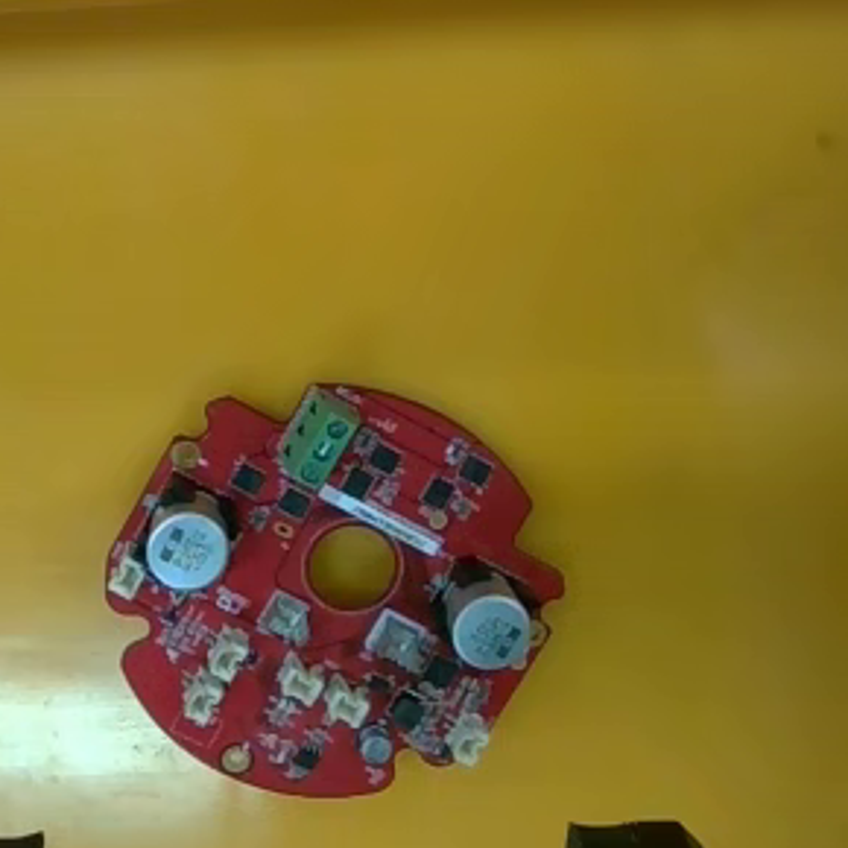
(1) How far off is the board from whoever took this picture?
Solution: 244 millimeters
(2) How wide must the gripper open to fit around the board?
Solution: 90 millimeters
